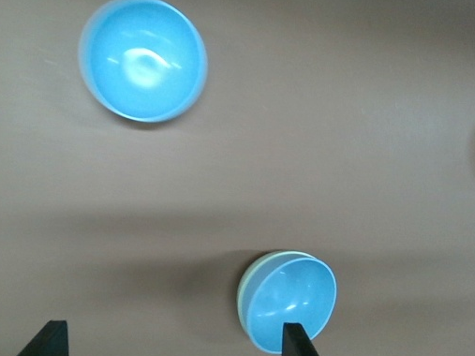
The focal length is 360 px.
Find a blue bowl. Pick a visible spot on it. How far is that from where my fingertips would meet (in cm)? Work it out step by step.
Where the fingertips would meet: at (176, 330), depth ≈ 16.4 cm
Blue bowl: at (141, 51), depth ≈ 44.1 cm
Ahead = object depth − fingertip depth = 44.1 − 16.4 = 27.7 cm
Right of the fingertips ≈ -6.0 cm
Down from the fingertips ≈ -23.6 cm
Straight-line distance = √(ahead² + right² + down²) = √(27.7² + (-6.0)² + (-23.6)²) = 36.9 cm
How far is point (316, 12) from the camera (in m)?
0.49
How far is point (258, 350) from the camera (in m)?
0.53
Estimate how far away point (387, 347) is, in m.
0.57
